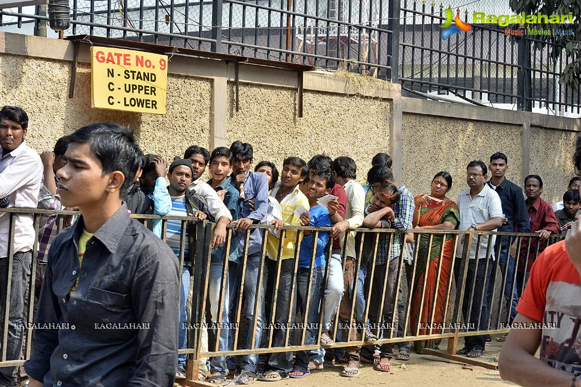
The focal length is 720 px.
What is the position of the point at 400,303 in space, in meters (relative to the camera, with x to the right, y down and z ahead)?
(1.16, 1.16, 7.67)

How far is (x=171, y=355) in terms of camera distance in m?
2.48

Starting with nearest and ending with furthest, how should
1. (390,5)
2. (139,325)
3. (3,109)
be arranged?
(139,325) < (3,109) < (390,5)

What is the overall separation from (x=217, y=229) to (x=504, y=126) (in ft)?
22.3

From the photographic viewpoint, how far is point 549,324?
92.7 inches

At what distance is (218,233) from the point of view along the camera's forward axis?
583cm

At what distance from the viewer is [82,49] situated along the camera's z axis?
22.9 ft

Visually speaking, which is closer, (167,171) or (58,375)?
(58,375)

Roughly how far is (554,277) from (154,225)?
150 inches

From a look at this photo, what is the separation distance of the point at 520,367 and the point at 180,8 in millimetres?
6543

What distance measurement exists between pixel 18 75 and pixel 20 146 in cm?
140

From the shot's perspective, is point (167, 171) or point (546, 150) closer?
point (167, 171)

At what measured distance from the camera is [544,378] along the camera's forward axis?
2264 millimetres

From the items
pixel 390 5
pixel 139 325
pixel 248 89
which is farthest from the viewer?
pixel 390 5

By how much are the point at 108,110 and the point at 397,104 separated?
4143mm

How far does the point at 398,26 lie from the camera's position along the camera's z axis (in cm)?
981

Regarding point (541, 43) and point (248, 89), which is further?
point (541, 43)

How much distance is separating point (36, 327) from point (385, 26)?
26.2 ft

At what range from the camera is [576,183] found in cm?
963

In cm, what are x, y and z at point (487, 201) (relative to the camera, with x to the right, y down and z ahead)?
(225, 9, 826)

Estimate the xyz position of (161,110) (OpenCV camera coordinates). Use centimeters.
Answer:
(-131, -84, 736)

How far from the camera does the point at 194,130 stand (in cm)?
784

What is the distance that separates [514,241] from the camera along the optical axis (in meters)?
8.55
